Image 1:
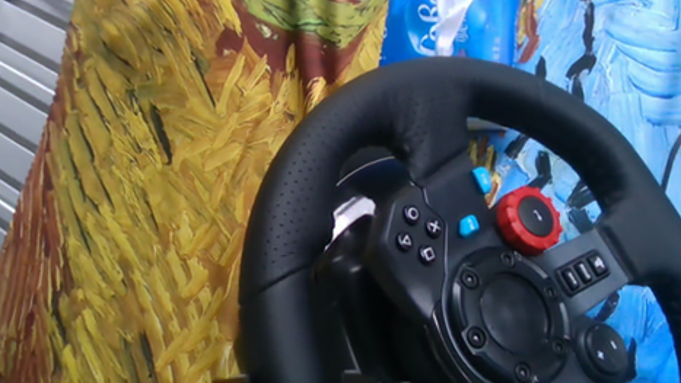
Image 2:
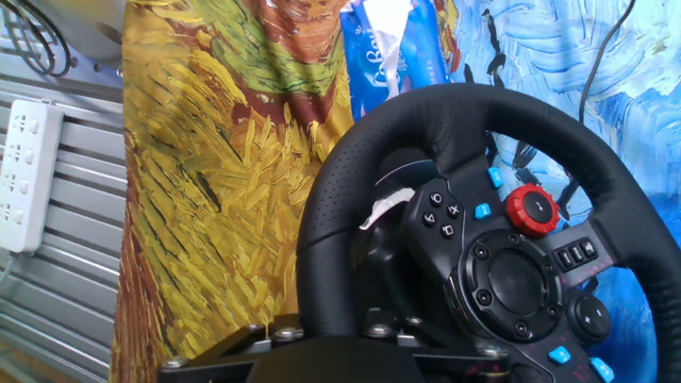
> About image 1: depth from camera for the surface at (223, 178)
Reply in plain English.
Maybe 53.5 cm.
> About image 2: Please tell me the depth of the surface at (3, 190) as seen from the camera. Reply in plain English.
Roughly 52.7 cm.
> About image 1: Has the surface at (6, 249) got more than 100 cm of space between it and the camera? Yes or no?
No.
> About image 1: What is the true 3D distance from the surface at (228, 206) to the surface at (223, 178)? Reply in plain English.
Approximately 2.4 cm.
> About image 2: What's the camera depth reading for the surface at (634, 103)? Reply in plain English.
I'd say 39.0 cm.
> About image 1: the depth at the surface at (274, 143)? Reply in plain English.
The depth is 52.6 cm.
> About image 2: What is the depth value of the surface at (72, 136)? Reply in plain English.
Depth: 53.8 cm.
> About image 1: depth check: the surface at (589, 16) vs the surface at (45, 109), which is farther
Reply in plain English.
Farther: the surface at (45, 109)
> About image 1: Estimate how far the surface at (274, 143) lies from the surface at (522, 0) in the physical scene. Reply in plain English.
Looks like 21.1 cm.
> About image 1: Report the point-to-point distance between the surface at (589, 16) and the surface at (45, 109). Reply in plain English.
Straight line: 46.6 cm.
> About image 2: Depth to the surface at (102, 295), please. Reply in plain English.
Its depth is about 50.0 cm.
